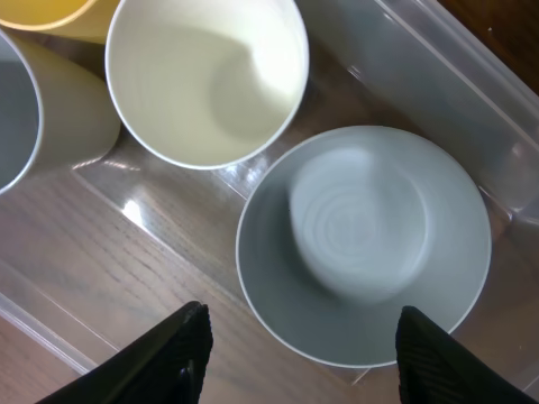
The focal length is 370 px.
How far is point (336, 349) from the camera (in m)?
0.19
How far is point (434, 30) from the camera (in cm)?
20.8
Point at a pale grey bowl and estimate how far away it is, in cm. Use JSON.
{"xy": [365, 239], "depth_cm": 22.8}
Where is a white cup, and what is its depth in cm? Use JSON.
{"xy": [208, 56], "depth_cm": 20.0}
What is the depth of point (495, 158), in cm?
22.0
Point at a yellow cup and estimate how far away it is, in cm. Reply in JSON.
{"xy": [73, 18], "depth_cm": 12.8}
